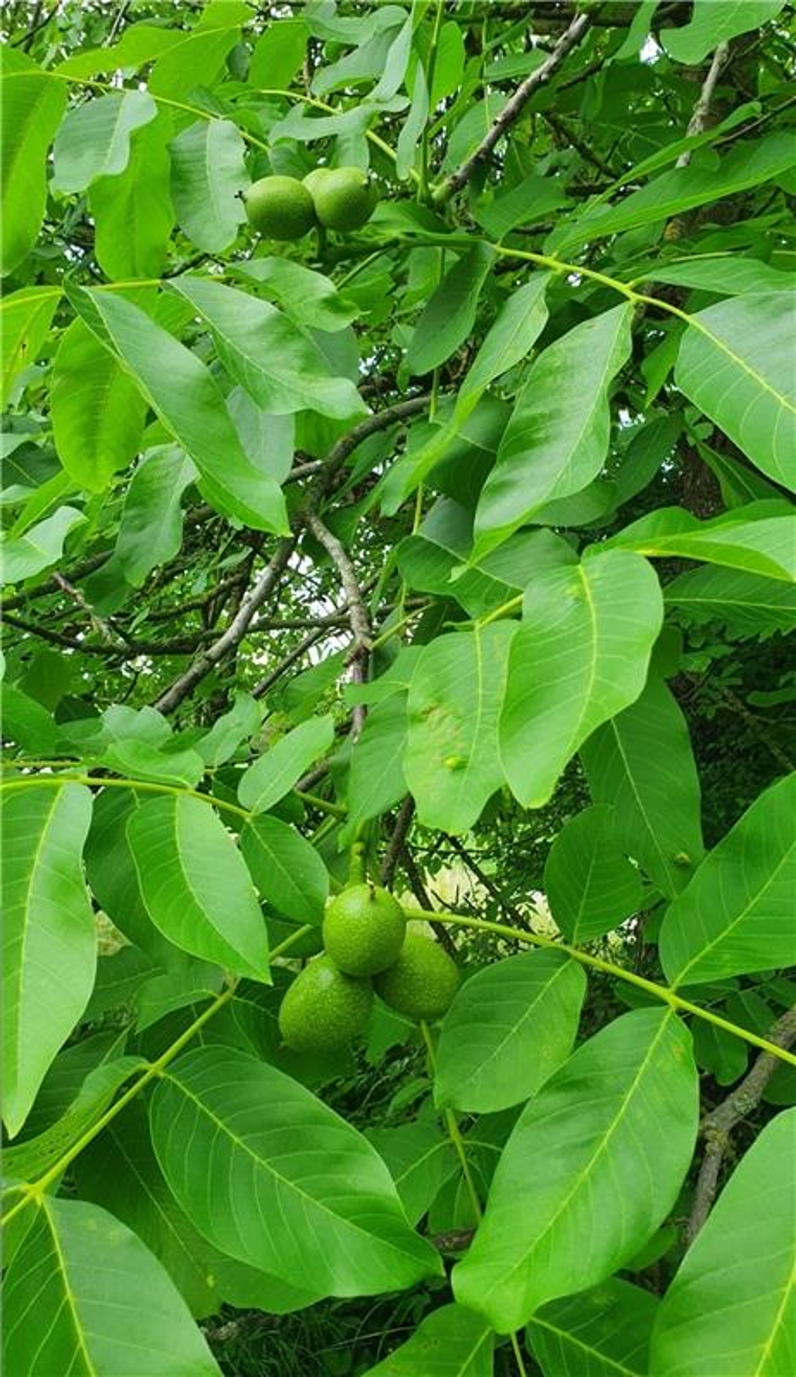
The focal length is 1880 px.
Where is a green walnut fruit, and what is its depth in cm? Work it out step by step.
Pixel: (364, 930)
Edges: (360, 975), (367, 885)
Span in pixels = sqrt((367 - 360)**2 + (975 - 885)**2) = 90 px
Physical span ~ 4.3 cm
Depth = focal length * physical span / span in pixels = 1880 * 4.3 / 90 = 89.8 cm
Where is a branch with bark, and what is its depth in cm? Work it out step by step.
Pixel: (512, 111)
Edges: (436, 203), (588, 16)
Span in pixels = sqrt((588 - 436)**2 + (203 - 16)**2) = 241 px
Physical span ~ 15.4 cm
Depth = focal length * physical span / span in pixels = 1880 * 15.4 / 241 = 120.1 cm
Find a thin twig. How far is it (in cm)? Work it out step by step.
Pixel: (354, 611)
Edges: (314, 512), (359, 734)
Span in pixels = sqrt((359 - 314)**2 + (734 - 512)**2) = 227 px
Physical span ~ 14.0 cm
Depth = focal length * physical span / span in pixels = 1880 * 14.0 / 227 = 115.9 cm
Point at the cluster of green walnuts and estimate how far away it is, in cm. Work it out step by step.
Pixel: (364, 971)
Edges: (281, 1033), (419, 933)
Span in pixels = sqrt((419 - 281)**2 + (1033 - 933)**2) = 170 px
Physical span ~ 8.2 cm
Depth = focal length * physical span / span in pixels = 1880 * 8.2 / 170 = 90.7 cm
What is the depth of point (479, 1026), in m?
0.889
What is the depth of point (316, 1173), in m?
0.815
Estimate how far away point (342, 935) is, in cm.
89.0
